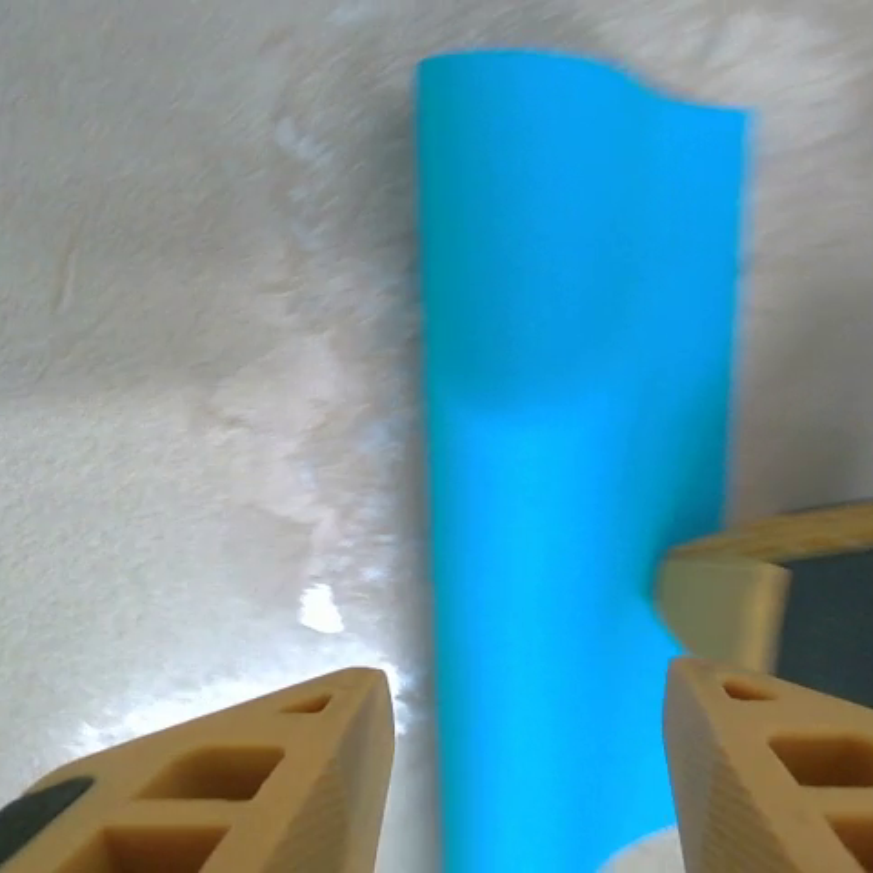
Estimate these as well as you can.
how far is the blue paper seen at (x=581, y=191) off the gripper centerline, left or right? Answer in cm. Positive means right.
1
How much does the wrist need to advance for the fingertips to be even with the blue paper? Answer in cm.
7
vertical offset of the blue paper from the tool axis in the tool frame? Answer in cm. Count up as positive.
5
